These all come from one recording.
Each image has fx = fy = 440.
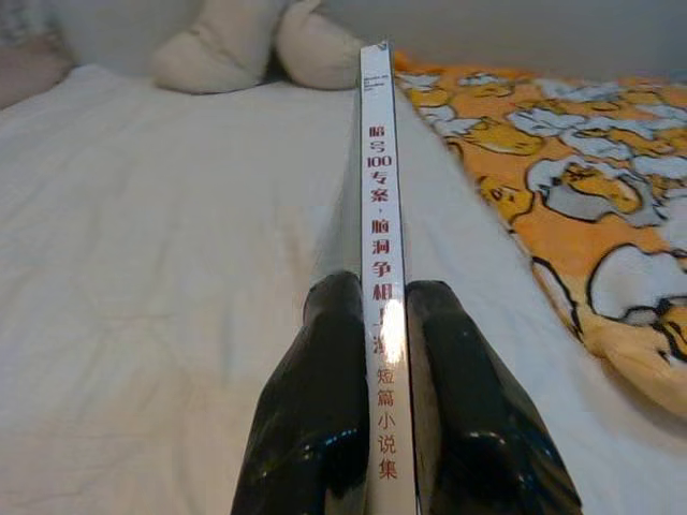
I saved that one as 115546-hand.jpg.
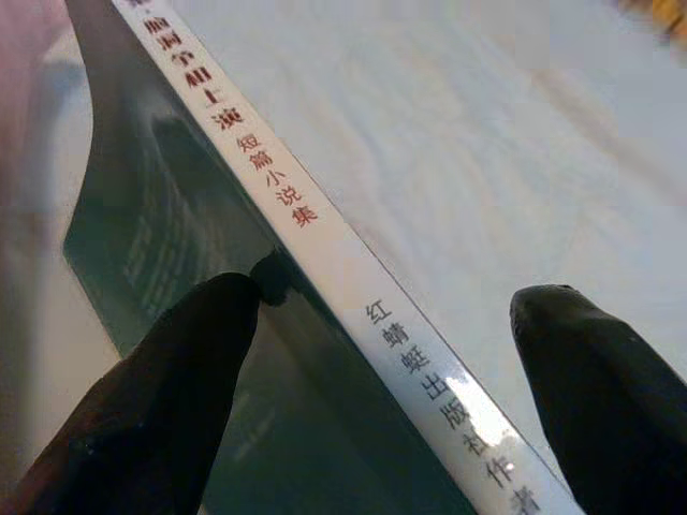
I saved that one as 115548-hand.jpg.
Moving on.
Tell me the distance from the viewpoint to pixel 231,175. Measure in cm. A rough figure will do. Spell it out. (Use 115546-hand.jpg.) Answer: Fifty-eight centimetres
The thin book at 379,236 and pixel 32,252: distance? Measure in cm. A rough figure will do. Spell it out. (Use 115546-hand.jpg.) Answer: Forty-six centimetres
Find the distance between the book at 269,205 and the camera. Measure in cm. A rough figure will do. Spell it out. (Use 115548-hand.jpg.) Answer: Nine centimetres
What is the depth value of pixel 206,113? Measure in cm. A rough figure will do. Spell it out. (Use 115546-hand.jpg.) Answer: Seventy-nine centimetres
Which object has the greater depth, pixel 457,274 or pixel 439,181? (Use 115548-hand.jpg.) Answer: Pixel 439,181
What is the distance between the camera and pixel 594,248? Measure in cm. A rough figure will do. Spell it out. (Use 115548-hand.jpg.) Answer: Twenty-nine centimetres
